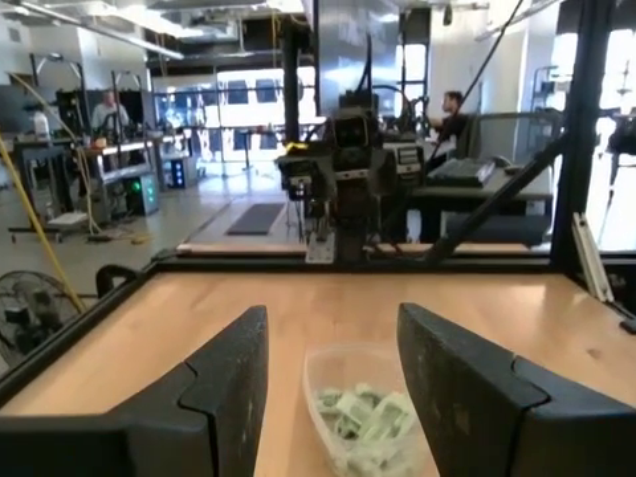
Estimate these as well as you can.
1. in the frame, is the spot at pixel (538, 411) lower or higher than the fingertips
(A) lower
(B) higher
A
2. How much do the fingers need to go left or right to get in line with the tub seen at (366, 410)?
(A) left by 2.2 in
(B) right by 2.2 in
B
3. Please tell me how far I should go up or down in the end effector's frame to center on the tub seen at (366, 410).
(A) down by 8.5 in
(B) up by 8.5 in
A
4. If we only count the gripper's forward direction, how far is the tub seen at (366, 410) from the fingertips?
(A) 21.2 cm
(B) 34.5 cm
A
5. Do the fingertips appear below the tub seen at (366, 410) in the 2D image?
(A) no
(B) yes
A
